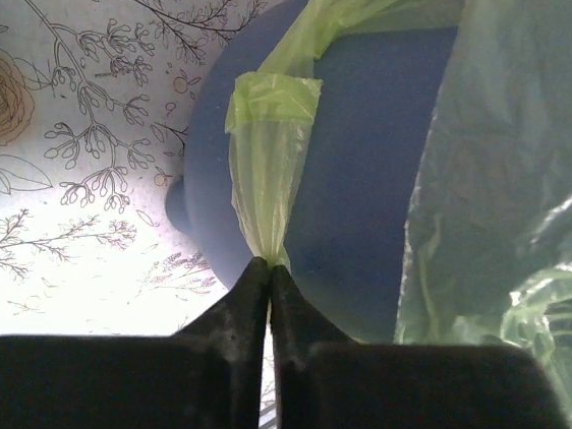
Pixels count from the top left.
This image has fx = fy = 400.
**Question:** Are the camera and point (x=212, y=52) separated by more than 10 cm? Yes or no?
**Answer:** Yes.

**Question:** Can you tell me which is farther away, point (x=41, y=392) or point (x=170, y=163)?
**Answer:** Point (x=170, y=163).

**Question:** Which is at a greater distance from the camera, point (x=138, y=405) or point (x=51, y=24)?
**Answer:** Point (x=51, y=24).

**Question:** the camera and point (x=30, y=293) more than 40 cm apart? Yes or no?
**Answer:** No.

**Question:** Could you tell me how far apart point (x=170, y=163) and point (x=70, y=235) really are (cm)?
**Answer:** 6.6 cm.

**Question:** Give me the depth of point (x=70, y=235). Answer in cm.
**Answer:** 19.3 cm.

